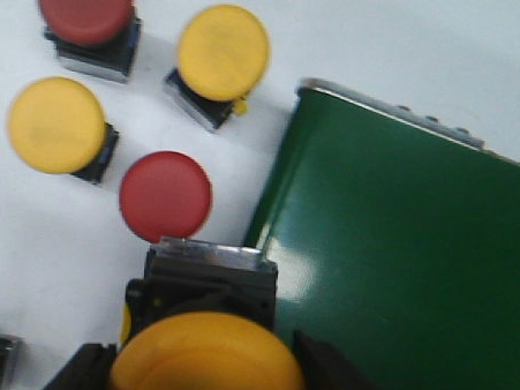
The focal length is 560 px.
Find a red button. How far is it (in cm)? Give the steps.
Pixel: (166, 187)
Edge pixels: (120, 196), (210, 196)
Apparent size = 210 − 120 = 90 px
Real size ≈ 3.6 cm
Distance = focal length × real size ÷ apparent size = 560 × 3.6 ÷ 90 = 22.4 cm
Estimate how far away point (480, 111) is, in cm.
31.3
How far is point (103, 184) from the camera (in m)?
0.301
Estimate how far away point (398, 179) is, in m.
0.240
